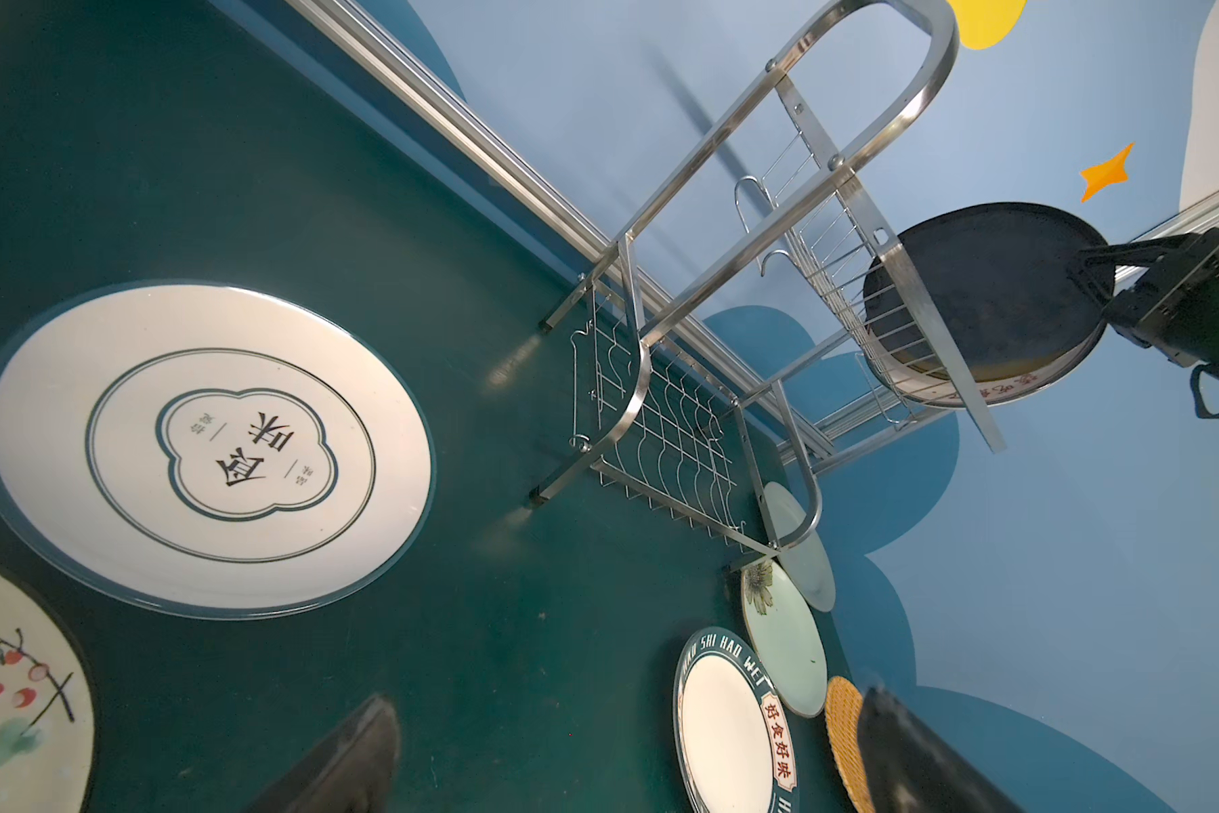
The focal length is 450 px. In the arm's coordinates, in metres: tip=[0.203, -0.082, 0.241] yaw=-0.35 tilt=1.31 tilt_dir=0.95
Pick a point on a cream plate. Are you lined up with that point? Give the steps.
Cream plate: at (215, 469)
Going straight down, the gripper lands at: (284, 799)
Offset right in the image ~ -0.095 m
Offset up in the image ~ 0.130 m
Image right, in the arm's axes = (cos(yaw), sin(yaw)) = (cos(-0.35), sin(-0.35)) = (0.939, -0.343)
Image up, in the arm's axes = (-sin(yaw), cos(yaw)) = (0.343, 0.939)
Move = offset right * image right + offset up * image up = -0.095 * (0.939, -0.343) + 0.130 * (0.343, 0.939) = (-0.045, 0.155) m
Target = tip + move = (0.203, -0.082) + (-0.045, 0.155) = (0.158, 0.073) m
Distance to move = sqrt((-0.045)**2 + 0.155**2) = 0.161 m
Lined up (within 0.02 m)? 0.161 >= 0.02, so no
